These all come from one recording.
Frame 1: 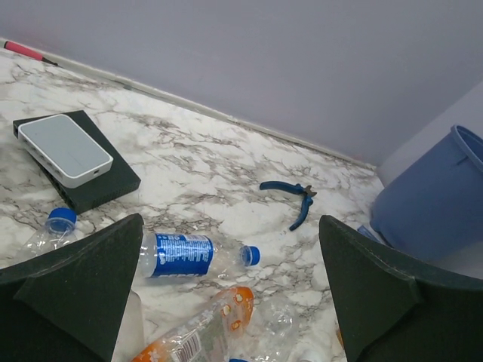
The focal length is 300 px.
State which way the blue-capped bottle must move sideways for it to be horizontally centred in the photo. right
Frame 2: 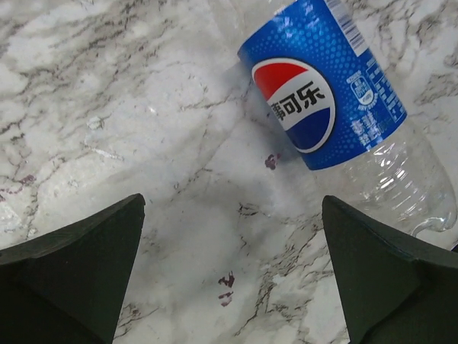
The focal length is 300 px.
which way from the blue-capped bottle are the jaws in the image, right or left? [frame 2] left
